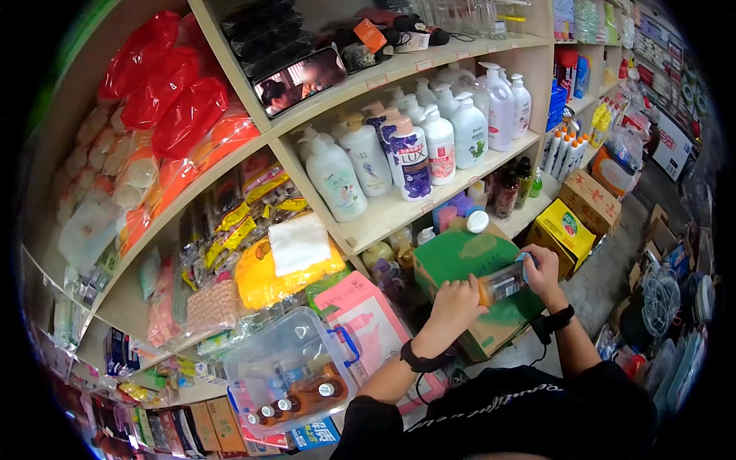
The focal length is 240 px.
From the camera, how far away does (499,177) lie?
871mm

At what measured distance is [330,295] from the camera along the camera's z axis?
55.3 centimetres

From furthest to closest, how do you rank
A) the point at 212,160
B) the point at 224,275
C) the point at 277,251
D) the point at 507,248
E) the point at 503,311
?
1. the point at 224,275
2. the point at 277,251
3. the point at 507,248
4. the point at 503,311
5. the point at 212,160

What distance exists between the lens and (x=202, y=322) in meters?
0.529

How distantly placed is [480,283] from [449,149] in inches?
13.30

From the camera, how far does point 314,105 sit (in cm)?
32.5

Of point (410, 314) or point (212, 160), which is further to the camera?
point (410, 314)

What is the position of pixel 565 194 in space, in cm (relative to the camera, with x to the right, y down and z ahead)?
(88.3, -12.1, 80.8)

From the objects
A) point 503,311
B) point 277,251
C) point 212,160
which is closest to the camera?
point 212,160

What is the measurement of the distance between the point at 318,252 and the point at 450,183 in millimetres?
403

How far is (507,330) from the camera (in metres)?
0.394

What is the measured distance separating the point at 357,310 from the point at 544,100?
919 mm

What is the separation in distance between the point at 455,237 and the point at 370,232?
21.8 cm

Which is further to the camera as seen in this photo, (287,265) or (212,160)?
(287,265)

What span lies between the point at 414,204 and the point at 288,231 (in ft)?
1.102

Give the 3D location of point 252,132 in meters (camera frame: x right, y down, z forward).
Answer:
(-0.180, -0.134, 0.306)

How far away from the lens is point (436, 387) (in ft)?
1.312

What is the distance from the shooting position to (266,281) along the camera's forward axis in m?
0.534

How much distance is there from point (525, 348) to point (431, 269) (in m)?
1.281

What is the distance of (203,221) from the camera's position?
602 mm

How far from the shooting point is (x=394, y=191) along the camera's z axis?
673 mm

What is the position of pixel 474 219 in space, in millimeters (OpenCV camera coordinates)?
(249, -3, 536)

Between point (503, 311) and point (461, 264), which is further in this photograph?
point (461, 264)
